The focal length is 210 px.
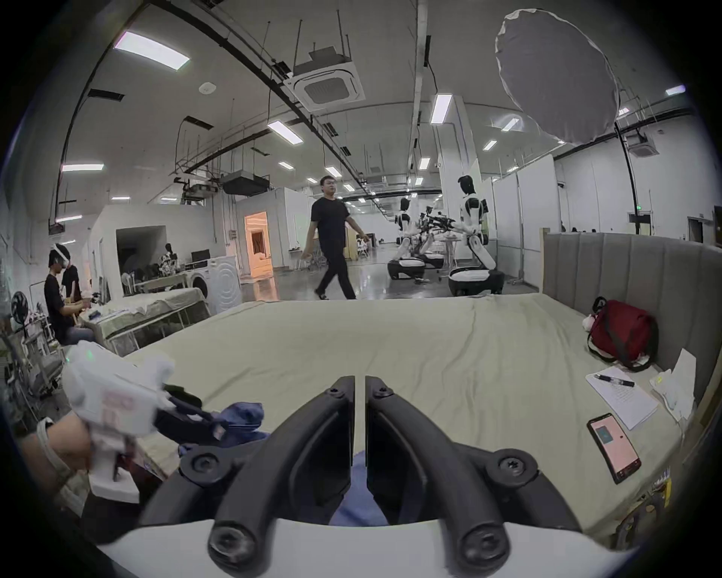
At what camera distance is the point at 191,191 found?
5.255 metres

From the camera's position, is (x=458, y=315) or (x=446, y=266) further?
(x=446, y=266)

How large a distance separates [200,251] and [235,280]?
5151 mm

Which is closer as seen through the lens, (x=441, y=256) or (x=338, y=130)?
(x=441, y=256)

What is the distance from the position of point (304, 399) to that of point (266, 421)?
0.102 meters

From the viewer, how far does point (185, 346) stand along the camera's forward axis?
71.2 cm

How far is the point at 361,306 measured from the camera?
1128mm

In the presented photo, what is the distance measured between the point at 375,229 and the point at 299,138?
4.315 meters

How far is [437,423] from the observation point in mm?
332

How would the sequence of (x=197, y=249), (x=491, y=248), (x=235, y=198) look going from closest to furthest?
1. (x=491, y=248)
2. (x=197, y=249)
3. (x=235, y=198)

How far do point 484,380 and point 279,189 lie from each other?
25.970 ft

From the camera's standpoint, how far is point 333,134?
6.482 metres

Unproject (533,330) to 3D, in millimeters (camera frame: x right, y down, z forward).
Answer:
(617, 146, 591)

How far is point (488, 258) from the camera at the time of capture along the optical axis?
7.683ft

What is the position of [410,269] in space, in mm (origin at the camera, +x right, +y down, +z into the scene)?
(914, -363, 3844)

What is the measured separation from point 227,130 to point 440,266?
22.937 ft

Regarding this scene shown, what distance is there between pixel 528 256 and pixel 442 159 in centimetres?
408.6

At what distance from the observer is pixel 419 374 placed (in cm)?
49.2

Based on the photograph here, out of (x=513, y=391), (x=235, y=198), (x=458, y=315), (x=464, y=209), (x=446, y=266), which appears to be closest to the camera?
(x=513, y=391)

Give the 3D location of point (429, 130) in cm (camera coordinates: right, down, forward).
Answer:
(225.6, -523.3, 553.3)

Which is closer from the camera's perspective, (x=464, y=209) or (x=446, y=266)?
(x=464, y=209)

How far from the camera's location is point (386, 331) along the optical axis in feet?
2.536

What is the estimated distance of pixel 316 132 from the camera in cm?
417.4
